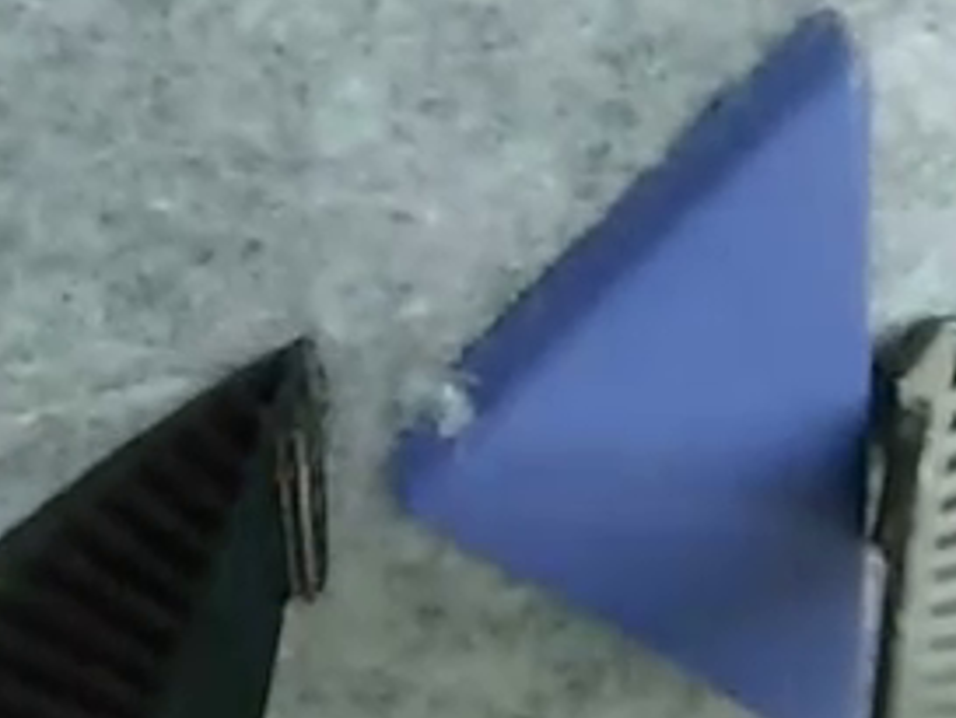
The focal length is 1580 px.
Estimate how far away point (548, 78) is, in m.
0.103
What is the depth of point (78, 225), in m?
0.111
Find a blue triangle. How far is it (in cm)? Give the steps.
Location: (653, 446)
Endpoints: (457, 384), (867, 389)
Size in the image = √((867 - 457)² + (389 - 384)²) = 410 px
Real size ≈ 2.9 cm
Depth = focal length × real size / size in the image = 1580 × 2.9 / 410 = 11.2 cm
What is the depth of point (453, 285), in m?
0.113
